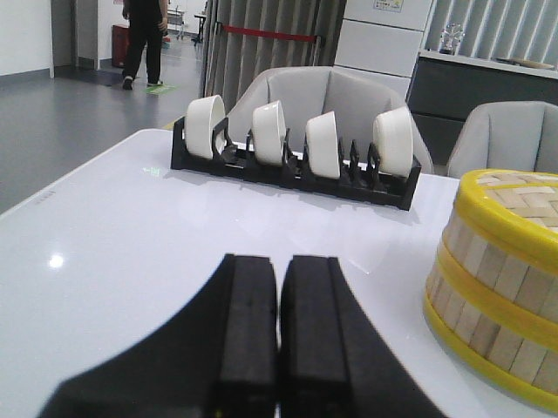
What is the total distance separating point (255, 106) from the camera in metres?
0.994

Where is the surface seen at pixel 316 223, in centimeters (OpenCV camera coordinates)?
(5.3, 4.8, 61.3)

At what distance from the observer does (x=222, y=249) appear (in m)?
0.506

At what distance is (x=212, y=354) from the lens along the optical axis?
72 millimetres

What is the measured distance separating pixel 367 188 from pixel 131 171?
15.15 inches

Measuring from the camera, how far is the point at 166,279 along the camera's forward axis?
43.5 centimetres

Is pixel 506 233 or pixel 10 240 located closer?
pixel 506 233

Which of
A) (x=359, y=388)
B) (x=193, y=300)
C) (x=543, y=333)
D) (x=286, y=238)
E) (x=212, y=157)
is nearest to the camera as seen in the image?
(x=359, y=388)

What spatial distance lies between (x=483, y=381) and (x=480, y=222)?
0.448 feet

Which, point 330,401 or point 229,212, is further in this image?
point 229,212

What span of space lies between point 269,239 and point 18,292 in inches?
10.86

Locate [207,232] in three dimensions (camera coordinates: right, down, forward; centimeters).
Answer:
(-9.1, 5.4, 53.8)

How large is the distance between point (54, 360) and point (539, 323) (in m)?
0.371

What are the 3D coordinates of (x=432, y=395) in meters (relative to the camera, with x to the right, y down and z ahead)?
(0.122, 0.165, 0.346)

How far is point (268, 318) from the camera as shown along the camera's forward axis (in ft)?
0.282

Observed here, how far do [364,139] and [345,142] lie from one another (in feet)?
0.147

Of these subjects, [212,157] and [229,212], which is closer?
[229,212]

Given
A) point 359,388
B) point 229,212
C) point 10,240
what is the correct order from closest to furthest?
point 359,388 → point 10,240 → point 229,212

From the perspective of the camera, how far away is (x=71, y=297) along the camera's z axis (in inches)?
15.34

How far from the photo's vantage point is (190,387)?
6.3 cm

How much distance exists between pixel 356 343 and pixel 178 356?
0.105 ft

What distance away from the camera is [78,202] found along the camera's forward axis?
56.1 centimetres

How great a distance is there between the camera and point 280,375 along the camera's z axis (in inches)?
2.91
